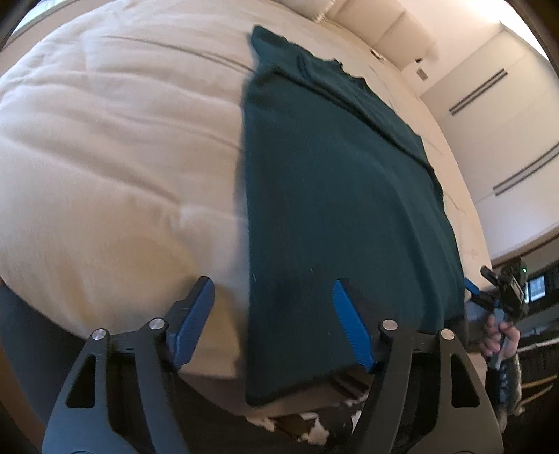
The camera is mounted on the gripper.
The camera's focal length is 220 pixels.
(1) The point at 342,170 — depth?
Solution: 8.6 inches
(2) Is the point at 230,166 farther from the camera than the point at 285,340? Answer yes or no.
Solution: yes
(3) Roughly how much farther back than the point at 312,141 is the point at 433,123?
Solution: 32.4 inches
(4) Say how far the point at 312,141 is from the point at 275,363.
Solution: 8.1 inches
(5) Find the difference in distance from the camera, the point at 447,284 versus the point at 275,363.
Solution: 6.4 inches
